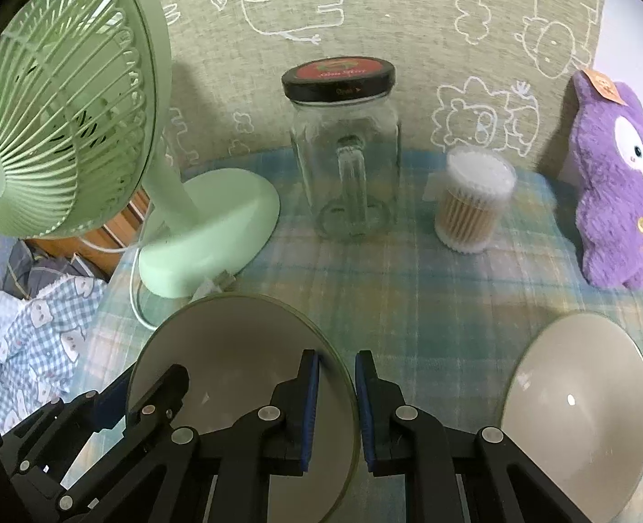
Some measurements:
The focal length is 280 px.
What depth does the camera see pixel (535, 320) at? Use cm. Digits only.
Answer:
17.0
How far into the scene is pixel (393, 150), counting from the camera? Use cm. Digits only.
Answer:
16.9
Camera-to-pixel (330, 96) range? Use cm. Digits only.
Answer:
13.8
Tell me which of pixel (295, 412) and pixel (298, 84) sits nearer to the lens.
Answer:
pixel (295, 412)
